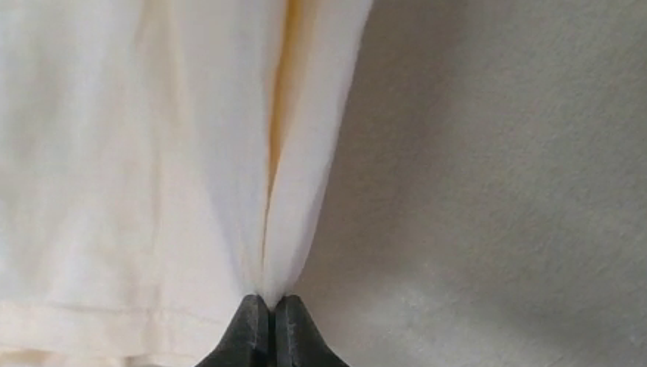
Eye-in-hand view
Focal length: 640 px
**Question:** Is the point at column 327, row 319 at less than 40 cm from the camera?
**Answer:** Yes

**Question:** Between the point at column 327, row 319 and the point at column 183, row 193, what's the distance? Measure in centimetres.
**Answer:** 6.2 cm

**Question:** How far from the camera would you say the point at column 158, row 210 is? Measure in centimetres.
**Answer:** 20.0 cm

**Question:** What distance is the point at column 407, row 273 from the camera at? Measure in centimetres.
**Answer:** 19.7 cm

